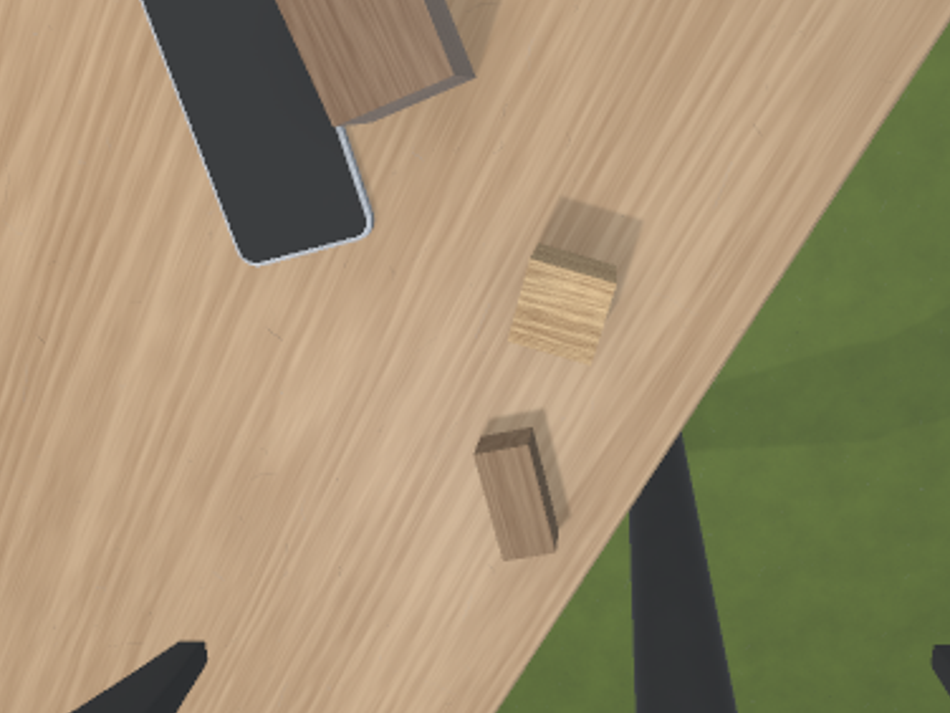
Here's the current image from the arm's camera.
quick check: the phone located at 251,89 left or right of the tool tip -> The answer is left.
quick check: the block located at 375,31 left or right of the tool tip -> The answer is left.
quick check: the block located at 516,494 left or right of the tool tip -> The answer is left.
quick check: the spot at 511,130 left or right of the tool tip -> The answer is left.
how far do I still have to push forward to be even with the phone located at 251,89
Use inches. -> The phone located at 251,89 is 11.5 inches ahead.
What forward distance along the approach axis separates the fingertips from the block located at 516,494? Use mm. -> Approx. 277 millimeters.
